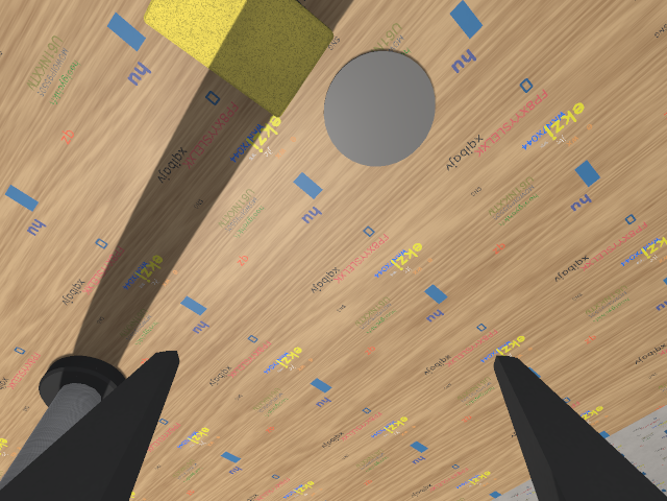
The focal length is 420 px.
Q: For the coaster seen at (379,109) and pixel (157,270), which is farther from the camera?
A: Pixel (157,270).
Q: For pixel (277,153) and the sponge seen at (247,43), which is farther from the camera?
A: Pixel (277,153).
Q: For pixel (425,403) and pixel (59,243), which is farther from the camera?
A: Pixel (425,403).
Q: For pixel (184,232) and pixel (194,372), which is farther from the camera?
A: Pixel (194,372).
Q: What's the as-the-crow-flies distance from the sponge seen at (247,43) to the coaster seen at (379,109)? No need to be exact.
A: 12 cm.
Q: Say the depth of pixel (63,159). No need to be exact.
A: 36 cm.
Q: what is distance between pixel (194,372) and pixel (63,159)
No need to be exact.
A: 26 cm.
